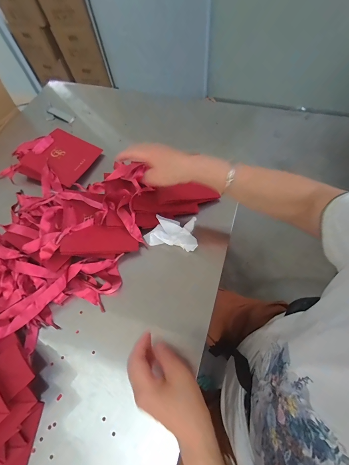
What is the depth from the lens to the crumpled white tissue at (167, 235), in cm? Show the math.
Edges: (143, 236), (196, 239)
True size across the line of sight ≈ 10.9 cm
Apparent size = √((196 - 143)² + (239 - 236)²) = 53 px
Focal length ≈ 220 px
Depth = focal length × true size / apparent size = 220 × 10.9 / 53 = 45.2 cm
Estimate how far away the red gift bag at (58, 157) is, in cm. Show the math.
Edges: (18, 171), (102, 150)
True size across the line of sight ≈ 21.8 cm
Apparent size = √((102 - 18)² + (171 - 150)²) = 87 px
Depth = focal length × true size / apparent size = 220 × 21.8 / 87 = 55.1 cm
